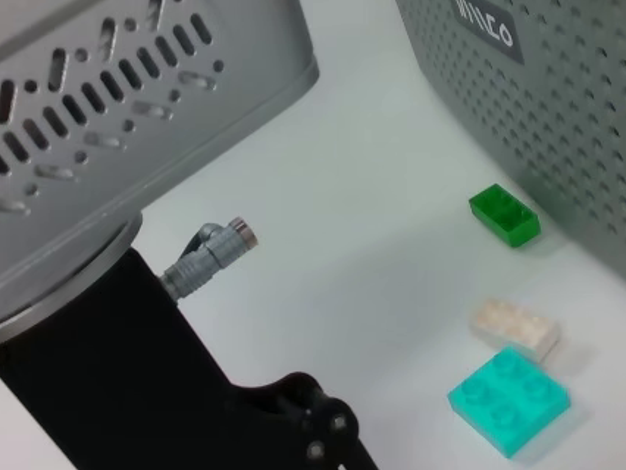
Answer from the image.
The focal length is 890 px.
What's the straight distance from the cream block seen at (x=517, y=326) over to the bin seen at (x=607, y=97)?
4.2 in
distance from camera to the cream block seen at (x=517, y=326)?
13.7 in
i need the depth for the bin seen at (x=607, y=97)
10.8 in
